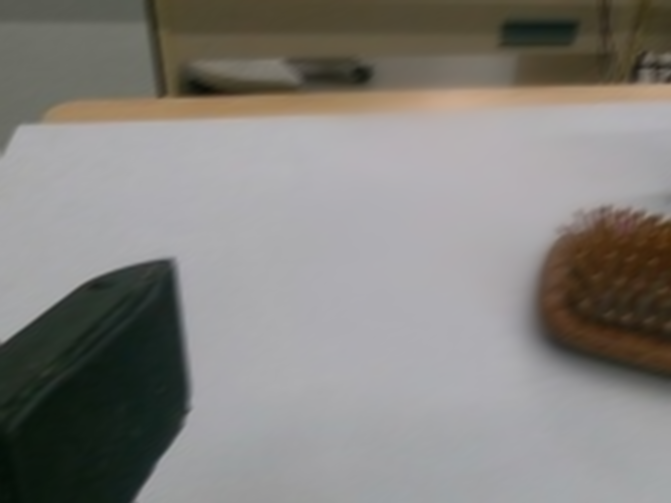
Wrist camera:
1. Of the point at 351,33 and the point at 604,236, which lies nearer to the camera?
the point at 604,236
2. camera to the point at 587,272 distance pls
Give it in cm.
about 25.8 centimetres
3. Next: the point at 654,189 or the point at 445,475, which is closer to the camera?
the point at 445,475
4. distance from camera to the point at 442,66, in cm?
about 213.1 centimetres
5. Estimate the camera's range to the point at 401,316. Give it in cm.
about 27.1 centimetres
